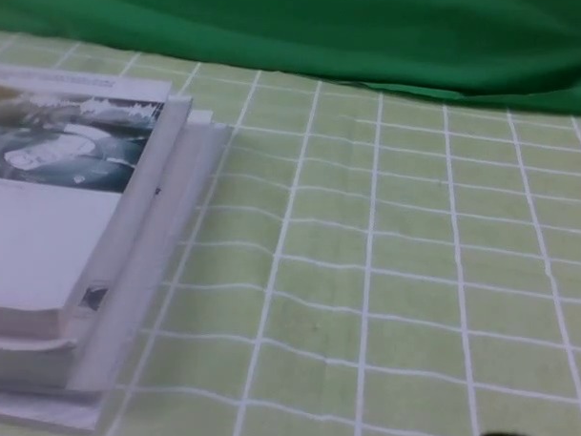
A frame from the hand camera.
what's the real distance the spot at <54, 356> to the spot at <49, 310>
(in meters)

0.019 meters

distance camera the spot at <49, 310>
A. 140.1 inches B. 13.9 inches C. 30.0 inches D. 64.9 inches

B. 13.9 inches

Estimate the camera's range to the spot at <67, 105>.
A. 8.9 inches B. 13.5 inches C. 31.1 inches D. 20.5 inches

D. 20.5 inches

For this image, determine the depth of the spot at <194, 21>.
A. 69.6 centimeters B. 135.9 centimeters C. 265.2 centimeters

A. 69.6 centimeters

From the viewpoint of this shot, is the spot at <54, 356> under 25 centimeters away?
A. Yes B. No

B. No

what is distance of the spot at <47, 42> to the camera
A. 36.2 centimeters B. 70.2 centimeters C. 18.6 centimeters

B. 70.2 centimeters

